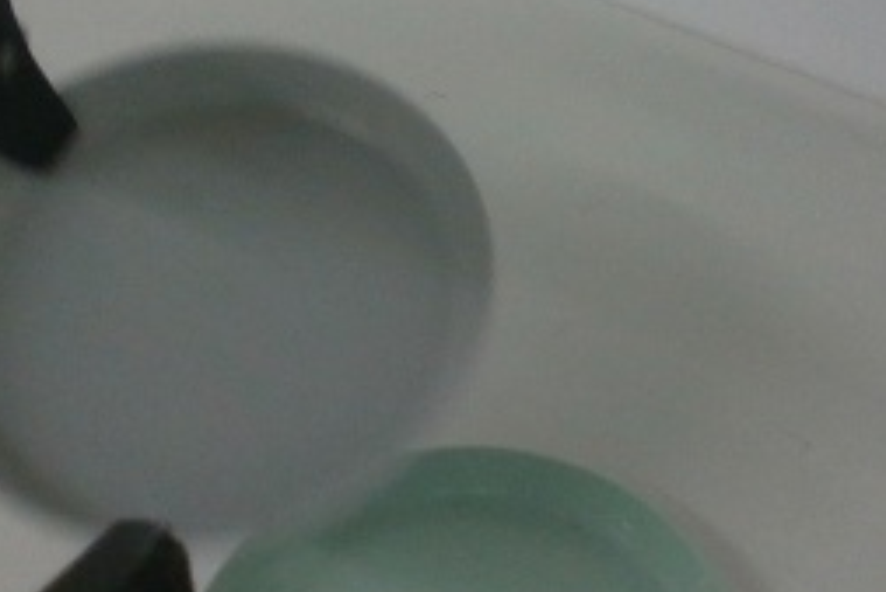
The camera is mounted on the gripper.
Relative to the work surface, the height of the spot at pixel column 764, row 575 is 0 mm.
